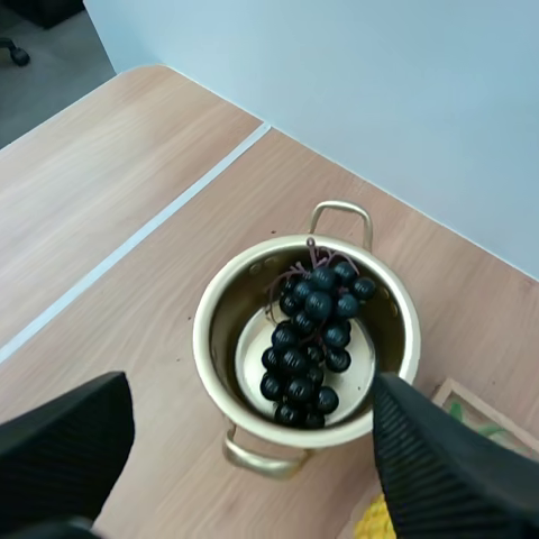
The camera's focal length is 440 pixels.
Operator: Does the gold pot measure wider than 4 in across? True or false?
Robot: True.
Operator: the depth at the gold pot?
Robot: 14.4 in.
